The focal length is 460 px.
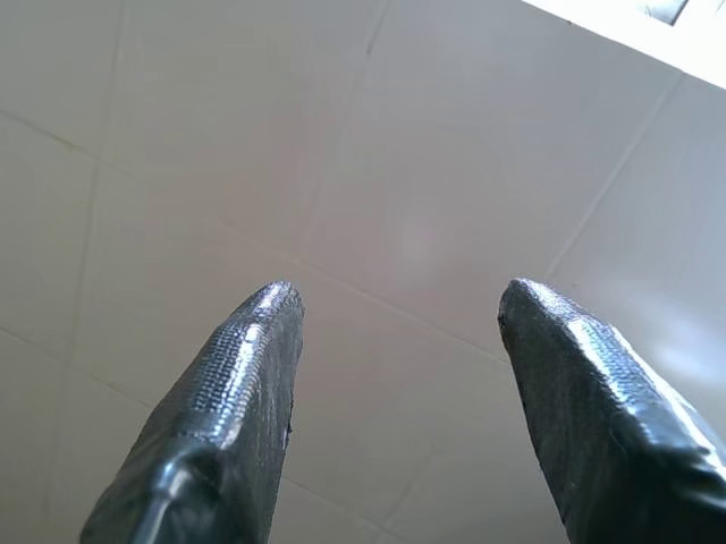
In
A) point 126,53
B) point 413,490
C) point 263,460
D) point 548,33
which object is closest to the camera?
point 263,460

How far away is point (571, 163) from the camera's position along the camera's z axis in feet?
1.054

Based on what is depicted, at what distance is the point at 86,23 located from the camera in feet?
1.188

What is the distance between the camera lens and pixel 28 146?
420 millimetres

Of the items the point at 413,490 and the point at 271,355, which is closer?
the point at 271,355

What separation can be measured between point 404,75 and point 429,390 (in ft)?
0.870

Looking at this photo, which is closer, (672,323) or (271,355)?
(271,355)

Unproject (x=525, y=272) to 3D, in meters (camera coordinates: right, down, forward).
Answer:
(0.126, 0.005, 0.357)

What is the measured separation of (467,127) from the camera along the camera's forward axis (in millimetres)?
327

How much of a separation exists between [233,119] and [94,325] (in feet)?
0.920

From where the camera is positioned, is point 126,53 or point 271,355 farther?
point 126,53

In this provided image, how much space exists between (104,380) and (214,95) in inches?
13.62

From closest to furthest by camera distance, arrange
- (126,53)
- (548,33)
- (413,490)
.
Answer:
(548,33), (126,53), (413,490)

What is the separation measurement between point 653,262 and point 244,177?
1.053 ft

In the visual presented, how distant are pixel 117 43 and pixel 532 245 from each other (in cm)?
36.0

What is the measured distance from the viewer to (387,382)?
0.424 metres

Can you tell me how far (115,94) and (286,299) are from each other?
14.81 inches

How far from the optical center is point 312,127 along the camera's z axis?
13.83 inches

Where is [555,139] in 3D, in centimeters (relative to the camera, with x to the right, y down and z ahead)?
(13.3, -8.7, 31.8)

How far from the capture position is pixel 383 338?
0.408 metres

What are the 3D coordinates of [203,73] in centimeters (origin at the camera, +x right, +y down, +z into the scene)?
(-12.3, -14.9, 35.5)

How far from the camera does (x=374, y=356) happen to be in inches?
16.40

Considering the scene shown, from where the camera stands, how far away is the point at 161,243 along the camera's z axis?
425mm
